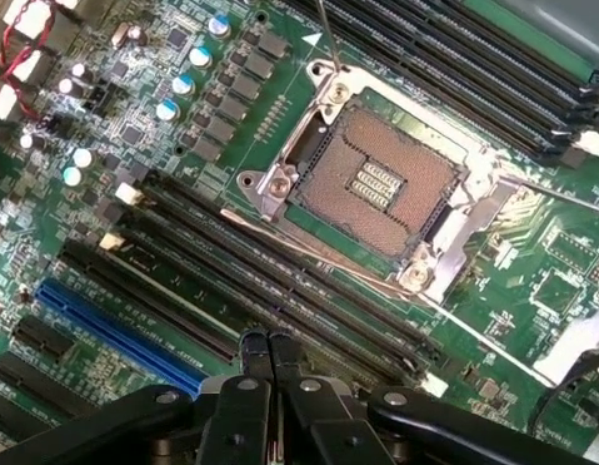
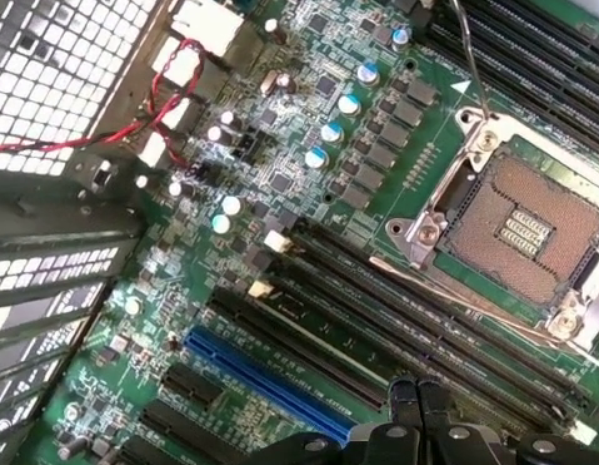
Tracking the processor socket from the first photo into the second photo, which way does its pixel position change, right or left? right
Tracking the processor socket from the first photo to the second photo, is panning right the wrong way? no
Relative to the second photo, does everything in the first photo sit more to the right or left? left
